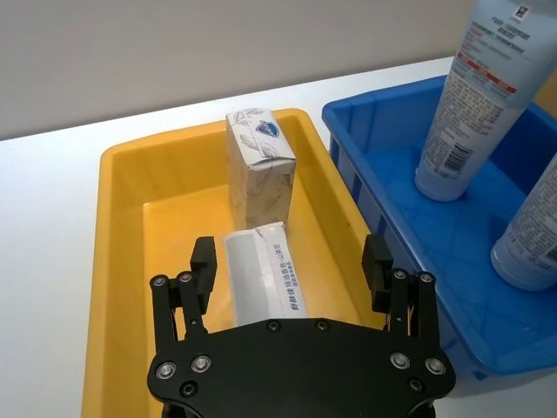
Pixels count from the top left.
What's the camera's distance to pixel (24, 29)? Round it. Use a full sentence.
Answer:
Relative to the camera, pixel (24, 29) sits at a depth of 31 cm.
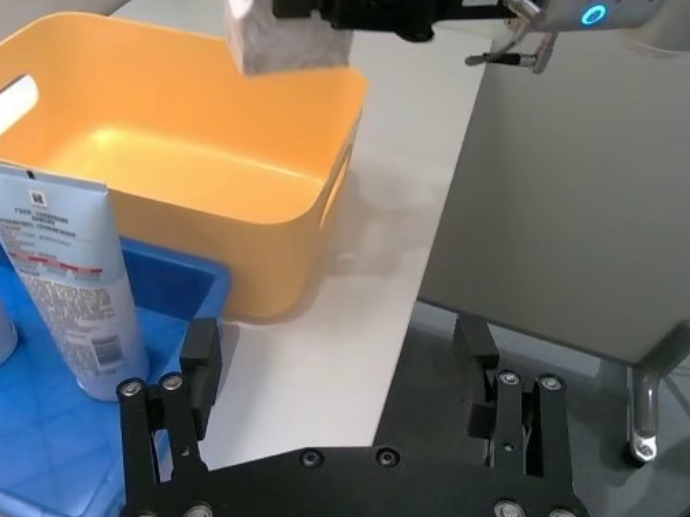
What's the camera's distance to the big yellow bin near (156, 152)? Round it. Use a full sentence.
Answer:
Relative to the camera, the big yellow bin near (156, 152) sits at a depth of 53 cm.
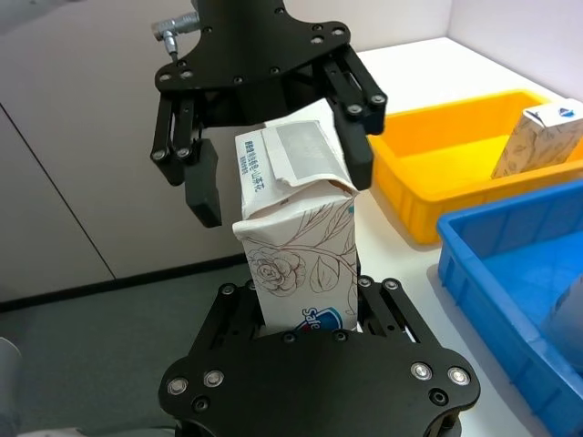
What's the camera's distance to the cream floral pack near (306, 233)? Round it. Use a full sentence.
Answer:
Relative to the camera, the cream floral pack near (306, 233) sits at a depth of 12 cm.
